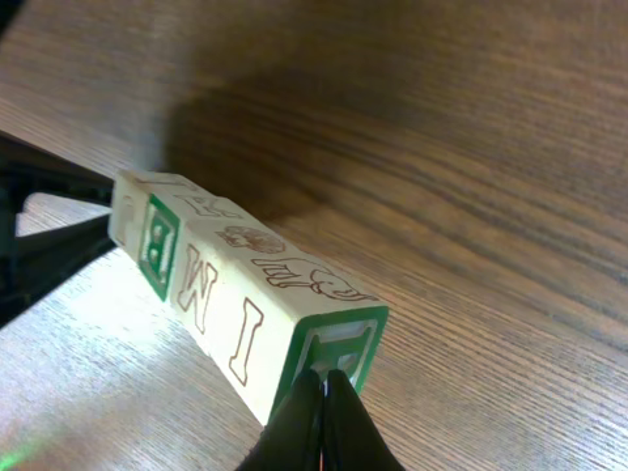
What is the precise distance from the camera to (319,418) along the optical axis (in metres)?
0.078

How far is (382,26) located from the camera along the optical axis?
0.147 meters

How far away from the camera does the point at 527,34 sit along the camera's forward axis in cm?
12.9

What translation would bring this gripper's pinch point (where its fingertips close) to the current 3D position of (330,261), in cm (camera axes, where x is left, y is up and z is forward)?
(-0.6, 2.4, 7.3)

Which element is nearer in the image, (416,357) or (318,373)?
(318,373)

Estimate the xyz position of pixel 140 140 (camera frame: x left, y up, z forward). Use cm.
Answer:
(8.1, 4.4, 19.9)

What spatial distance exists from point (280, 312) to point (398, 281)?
0.075m

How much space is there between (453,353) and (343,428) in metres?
0.099

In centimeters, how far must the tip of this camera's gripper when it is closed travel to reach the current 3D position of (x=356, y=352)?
1.6

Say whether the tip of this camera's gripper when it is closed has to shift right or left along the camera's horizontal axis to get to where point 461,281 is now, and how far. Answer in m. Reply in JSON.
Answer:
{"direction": "right", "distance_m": 0.051}

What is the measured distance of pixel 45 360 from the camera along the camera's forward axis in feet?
0.834

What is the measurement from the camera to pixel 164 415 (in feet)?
0.719

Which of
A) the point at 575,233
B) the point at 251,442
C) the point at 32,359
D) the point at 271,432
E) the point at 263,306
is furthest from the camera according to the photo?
the point at 32,359

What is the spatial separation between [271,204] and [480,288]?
0.283 feet

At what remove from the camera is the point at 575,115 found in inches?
5.02

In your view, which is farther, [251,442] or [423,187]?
[251,442]

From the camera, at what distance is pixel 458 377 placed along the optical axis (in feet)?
0.504

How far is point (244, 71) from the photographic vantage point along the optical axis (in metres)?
0.171

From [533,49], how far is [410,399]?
0.424ft

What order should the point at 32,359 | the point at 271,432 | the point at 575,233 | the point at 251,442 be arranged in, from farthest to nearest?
the point at 32,359 → the point at 251,442 → the point at 575,233 → the point at 271,432

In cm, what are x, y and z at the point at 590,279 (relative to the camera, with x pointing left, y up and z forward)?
(-8.7, -1.4, 13.2)

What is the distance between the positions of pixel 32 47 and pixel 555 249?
0.261 meters

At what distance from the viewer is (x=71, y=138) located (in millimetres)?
218

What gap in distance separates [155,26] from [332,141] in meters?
0.099

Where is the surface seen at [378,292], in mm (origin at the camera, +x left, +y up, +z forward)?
(-25, -22, 162)

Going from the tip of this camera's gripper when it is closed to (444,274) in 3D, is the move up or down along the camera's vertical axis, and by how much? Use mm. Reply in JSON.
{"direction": "up", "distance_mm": 21}
